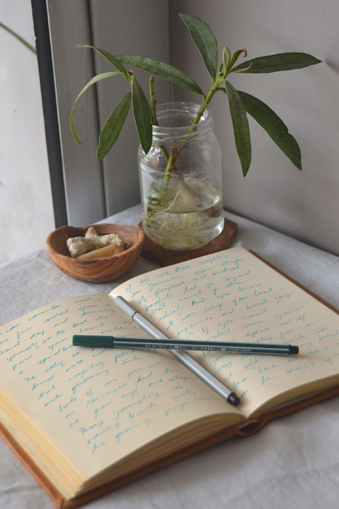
What's the range from the camera to the glass mason jar at (181, 180) (centimeters)?

about 77.2cm

Out of the dried natural object in bowl at (93, 244) and the teal green pen at (184, 345), which one is the farther away?

the dried natural object in bowl

Depth of point (102, 5) from the viewer (centimeters)?

about 83.4cm

